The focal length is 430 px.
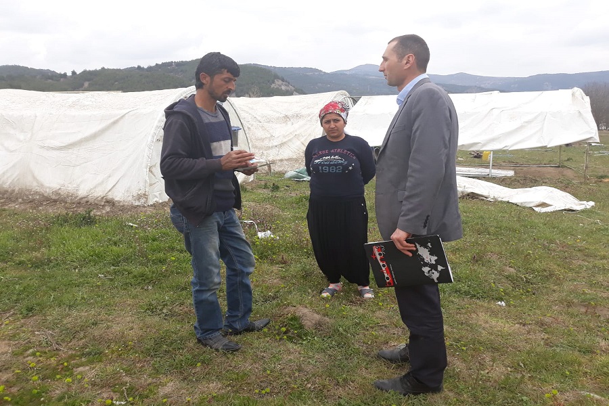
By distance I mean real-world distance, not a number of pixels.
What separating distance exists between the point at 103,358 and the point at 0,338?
1.02 m

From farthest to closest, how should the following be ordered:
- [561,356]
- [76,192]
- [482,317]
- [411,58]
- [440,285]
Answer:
1. [76,192]
2. [440,285]
3. [482,317]
4. [561,356]
5. [411,58]

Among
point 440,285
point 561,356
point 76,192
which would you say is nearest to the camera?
point 561,356

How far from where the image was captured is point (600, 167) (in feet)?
53.2

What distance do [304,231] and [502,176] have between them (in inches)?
389

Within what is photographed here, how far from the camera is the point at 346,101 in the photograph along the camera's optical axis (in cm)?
2064

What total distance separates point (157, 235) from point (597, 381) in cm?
542

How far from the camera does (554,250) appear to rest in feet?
20.4

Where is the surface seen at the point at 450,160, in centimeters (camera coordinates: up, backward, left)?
(25, -247, -84)

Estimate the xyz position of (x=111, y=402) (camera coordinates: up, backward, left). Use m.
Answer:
(-1.26, -2.70, 1.22)

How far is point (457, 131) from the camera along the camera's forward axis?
253 cm

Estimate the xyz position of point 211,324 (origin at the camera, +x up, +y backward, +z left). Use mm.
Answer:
(-940, -3307, 720)

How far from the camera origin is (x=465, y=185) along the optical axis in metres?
10.8

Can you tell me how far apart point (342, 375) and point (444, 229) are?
1.31 meters

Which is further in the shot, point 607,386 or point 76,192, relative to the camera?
point 76,192

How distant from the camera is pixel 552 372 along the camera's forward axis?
10.2 feet

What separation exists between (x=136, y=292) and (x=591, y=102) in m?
57.2

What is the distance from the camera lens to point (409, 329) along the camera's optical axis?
8.75 feet

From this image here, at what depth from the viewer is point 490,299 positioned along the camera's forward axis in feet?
15.0

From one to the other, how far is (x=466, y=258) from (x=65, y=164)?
850cm

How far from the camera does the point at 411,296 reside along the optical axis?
2.63 m

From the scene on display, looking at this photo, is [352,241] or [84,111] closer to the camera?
[352,241]
